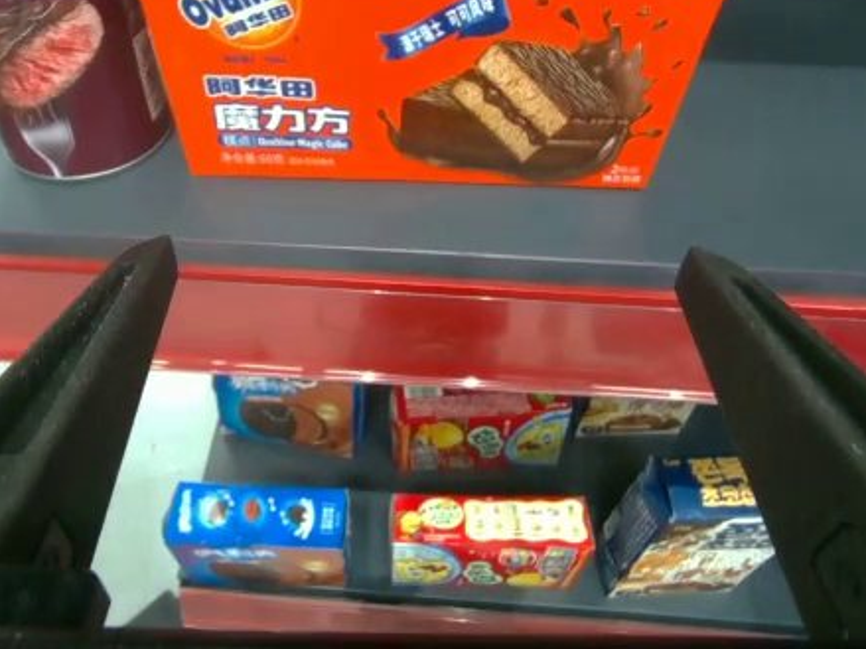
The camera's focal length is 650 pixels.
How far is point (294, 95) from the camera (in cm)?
21.6
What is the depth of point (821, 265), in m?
0.21
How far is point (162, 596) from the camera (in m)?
0.94
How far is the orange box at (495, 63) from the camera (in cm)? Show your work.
True size ~ 16.8 cm
Edge pixels: (160, 63), (695, 63)
Apparent size = 695 - 160 = 535 px
Distance = focal length * true size / apparent size = 650 * 16.8 / 535 = 20.4 cm
